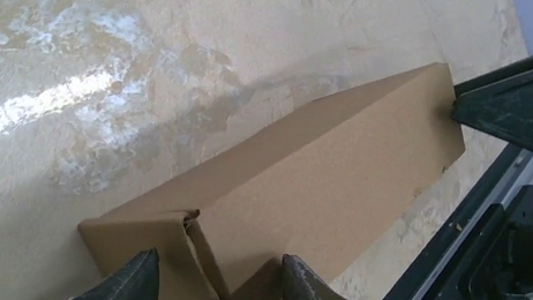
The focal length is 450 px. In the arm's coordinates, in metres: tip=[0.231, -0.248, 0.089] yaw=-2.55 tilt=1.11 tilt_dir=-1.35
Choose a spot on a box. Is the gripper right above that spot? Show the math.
Box: at (317, 185)
Spot straight below the gripper: (218, 262)
Gap right in the image ≈ 0.037 m
Gap up in the image ≈ 0.028 m
Image right, in the arm's axes = (cos(yaw), sin(yaw)) = (cos(-2.55), sin(-2.55)) = (-0.830, -0.558)
Image up, in the arm's axes = (-sin(yaw), cos(yaw)) = (0.558, -0.830)
Move = gap right × image right + gap up × image up = 0.037 × (-0.830, -0.558) + 0.028 × (0.558, -0.830) = (-0.015, -0.044) m
Goal = tip + move = (0.231, -0.248) + (-0.015, -0.044) = (0.216, -0.292) m
Length of the move = √((-0.015)² + (-0.044)²) = 0.046 m
Lined up (within 0.02 m)? 0.046 ≥ 0.02, so no
